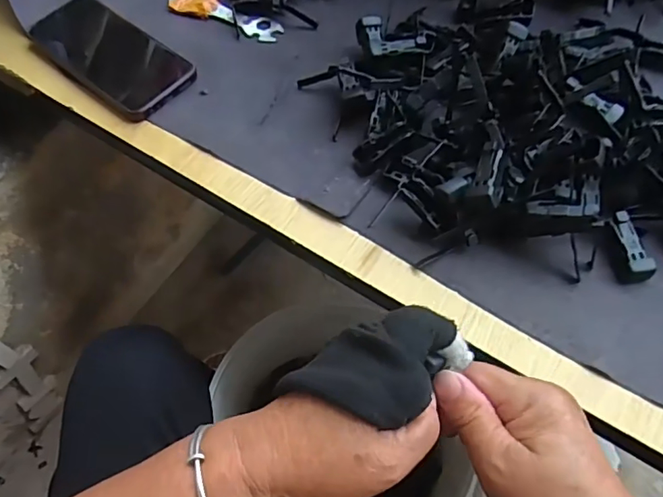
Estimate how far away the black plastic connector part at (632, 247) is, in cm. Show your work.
Opposite edges: (623, 210), (643, 281)
True size ≈ 5.1 cm
Size in the image = √((643 − 623)² + (281 − 210)²) = 74 px
Focal length ≈ 510 px
Distance = focal length × true size / size in the image = 510 × 5.1 / 74 = 35.1 cm
